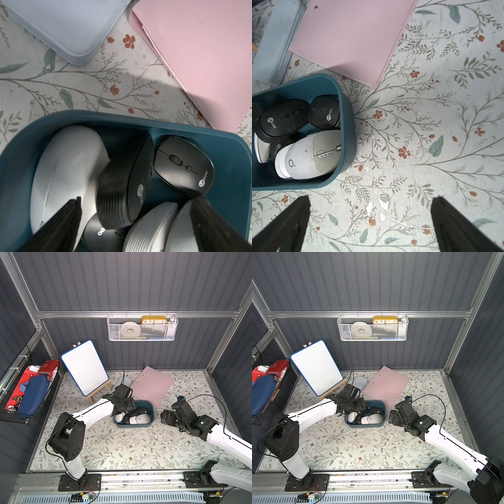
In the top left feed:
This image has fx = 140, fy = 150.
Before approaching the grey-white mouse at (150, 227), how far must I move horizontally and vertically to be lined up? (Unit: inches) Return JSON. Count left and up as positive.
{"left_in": -1, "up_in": -2}
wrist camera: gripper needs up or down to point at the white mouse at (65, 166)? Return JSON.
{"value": "up"}
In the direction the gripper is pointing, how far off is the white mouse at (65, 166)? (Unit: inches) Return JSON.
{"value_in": 1}
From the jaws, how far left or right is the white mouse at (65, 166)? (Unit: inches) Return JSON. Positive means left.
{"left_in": 2}
